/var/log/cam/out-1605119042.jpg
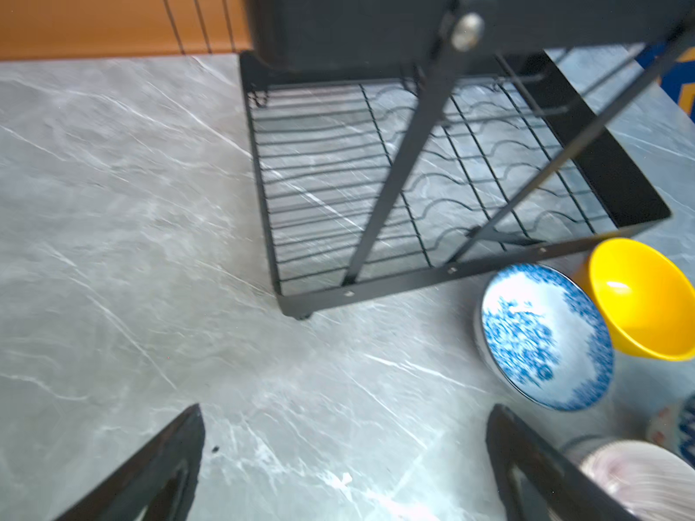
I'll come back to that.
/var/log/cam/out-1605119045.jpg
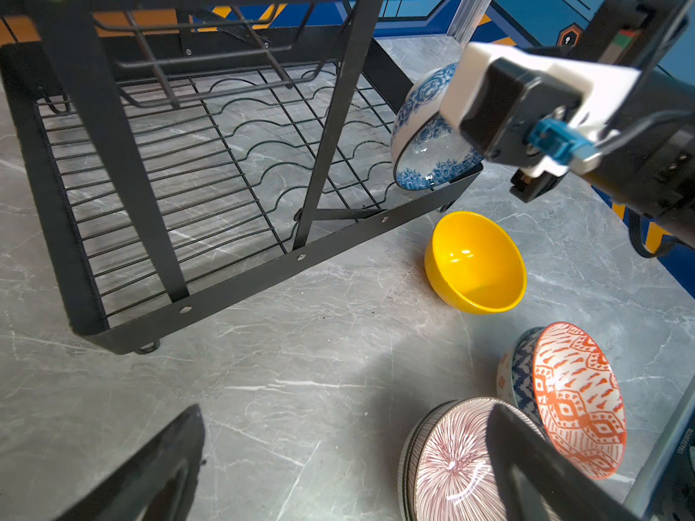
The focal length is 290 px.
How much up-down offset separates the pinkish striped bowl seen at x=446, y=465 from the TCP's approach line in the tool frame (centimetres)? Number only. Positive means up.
-16.3
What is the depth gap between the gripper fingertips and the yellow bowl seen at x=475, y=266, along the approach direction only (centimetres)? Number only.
24.7
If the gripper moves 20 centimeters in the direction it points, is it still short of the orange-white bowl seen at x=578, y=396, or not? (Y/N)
N.
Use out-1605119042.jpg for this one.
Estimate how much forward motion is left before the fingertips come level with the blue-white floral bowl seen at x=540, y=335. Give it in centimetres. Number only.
16.0
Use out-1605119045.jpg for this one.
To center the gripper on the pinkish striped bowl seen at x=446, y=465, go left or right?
right
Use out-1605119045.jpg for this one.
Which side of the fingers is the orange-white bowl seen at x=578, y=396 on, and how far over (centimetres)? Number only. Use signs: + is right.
23.7
